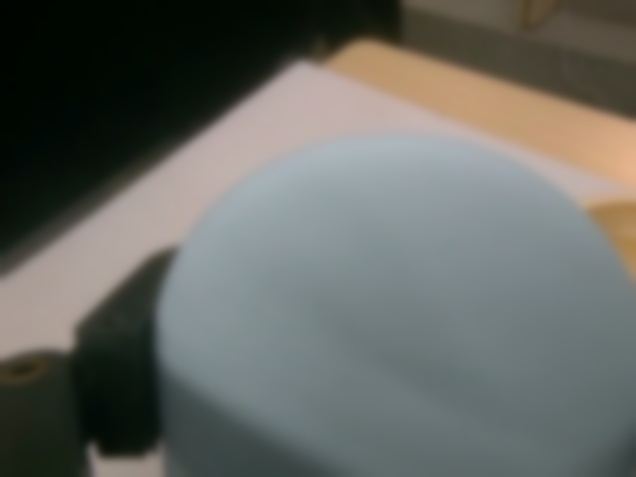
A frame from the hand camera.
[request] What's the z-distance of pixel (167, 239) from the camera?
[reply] roughly 38.2 cm
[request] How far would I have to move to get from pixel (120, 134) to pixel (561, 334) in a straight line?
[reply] roughly 98.1 cm
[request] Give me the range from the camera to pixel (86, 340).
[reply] roughly 6.8 cm
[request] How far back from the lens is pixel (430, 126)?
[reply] roughly 40.0 cm
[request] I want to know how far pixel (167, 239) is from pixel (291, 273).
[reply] roughly 33.8 cm
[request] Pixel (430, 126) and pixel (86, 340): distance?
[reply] roughly 38.1 cm
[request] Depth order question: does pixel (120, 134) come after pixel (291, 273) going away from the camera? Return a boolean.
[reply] true
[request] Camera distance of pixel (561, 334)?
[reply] roughly 6.4 cm
